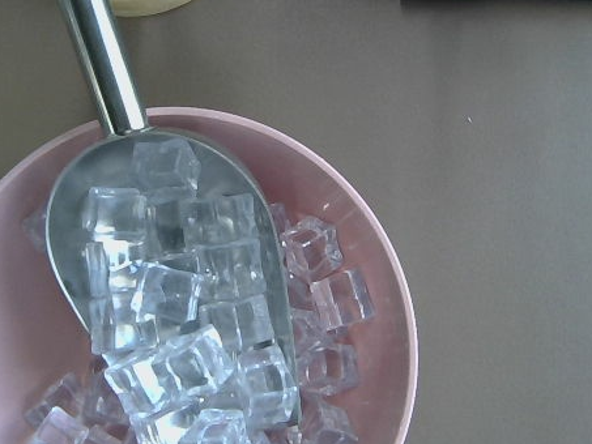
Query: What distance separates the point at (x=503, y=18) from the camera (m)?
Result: 0.35 m.
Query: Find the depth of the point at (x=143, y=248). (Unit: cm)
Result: 26 cm.
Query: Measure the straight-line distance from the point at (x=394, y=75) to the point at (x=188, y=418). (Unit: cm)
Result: 22 cm.
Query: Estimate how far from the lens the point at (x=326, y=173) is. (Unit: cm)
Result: 25 cm.
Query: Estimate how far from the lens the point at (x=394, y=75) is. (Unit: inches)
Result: 14 in.
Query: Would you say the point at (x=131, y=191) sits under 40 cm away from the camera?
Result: Yes.
